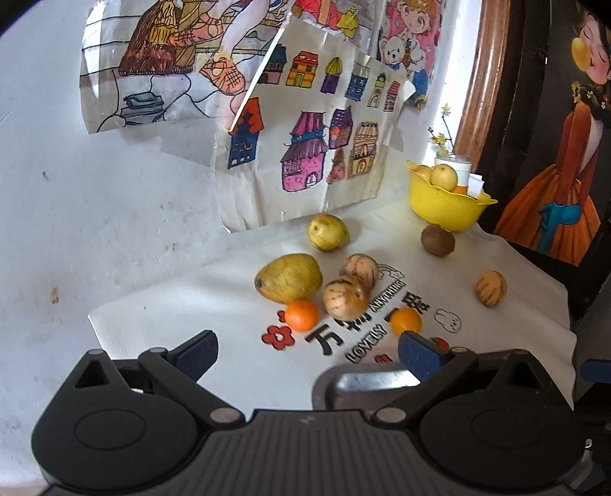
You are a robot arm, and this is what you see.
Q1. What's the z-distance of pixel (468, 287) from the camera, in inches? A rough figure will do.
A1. 16 in.

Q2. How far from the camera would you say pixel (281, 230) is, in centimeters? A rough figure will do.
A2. 40 cm.

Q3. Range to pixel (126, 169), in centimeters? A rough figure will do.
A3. 21 cm.

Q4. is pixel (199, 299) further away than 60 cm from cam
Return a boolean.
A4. False

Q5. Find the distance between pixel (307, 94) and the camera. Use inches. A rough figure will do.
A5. 12 in.

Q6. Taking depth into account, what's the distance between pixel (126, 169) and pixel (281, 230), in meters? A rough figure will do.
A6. 0.23 m.

